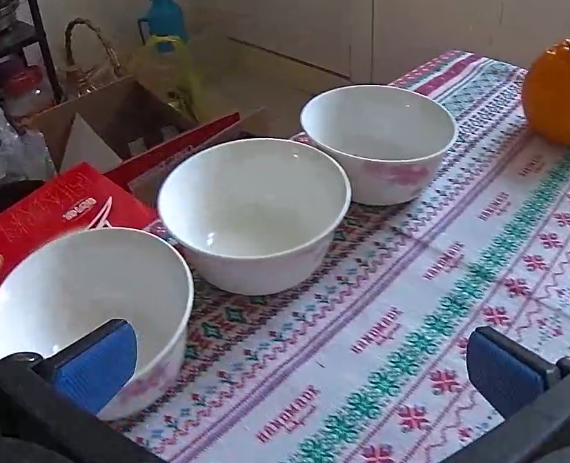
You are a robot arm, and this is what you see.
The camera is separated from pixel (x=492, y=286) by 11.5 inches.
The depth of pixel (x=357, y=343) is 10.7 inches.
Of pixel (x=559, y=155) and pixel (x=86, y=138), nearest the camera position is pixel (x=559, y=155).
Ranking pixel (x=142, y=306) and pixel (x=120, y=347) by depth, the farther comes out as pixel (x=142, y=306).
From the lens, pixel (x=366, y=188) is about 12.8 inches away.
